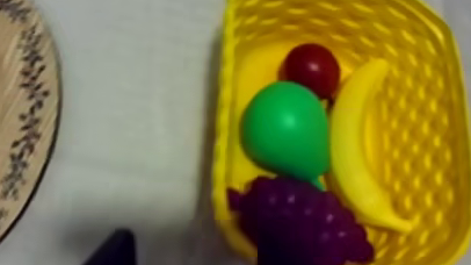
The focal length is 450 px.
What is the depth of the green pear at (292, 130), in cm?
32.5
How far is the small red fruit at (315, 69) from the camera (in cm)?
35.1
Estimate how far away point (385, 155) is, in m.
0.359
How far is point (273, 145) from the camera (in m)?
0.309
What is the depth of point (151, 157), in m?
0.342
